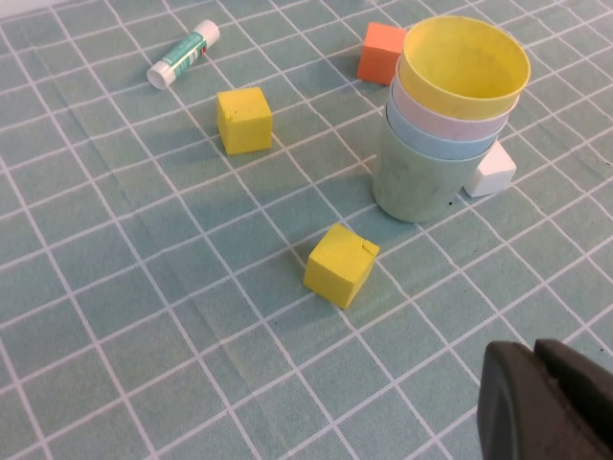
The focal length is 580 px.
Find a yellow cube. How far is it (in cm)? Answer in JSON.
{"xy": [339, 265], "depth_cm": 37.0}
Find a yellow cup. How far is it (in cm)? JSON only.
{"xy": [465, 69], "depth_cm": 37.9}
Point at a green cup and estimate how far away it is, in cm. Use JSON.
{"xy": [416, 184], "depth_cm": 39.1}
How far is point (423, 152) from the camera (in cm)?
36.4
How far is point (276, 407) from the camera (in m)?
0.350
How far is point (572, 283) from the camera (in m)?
0.429
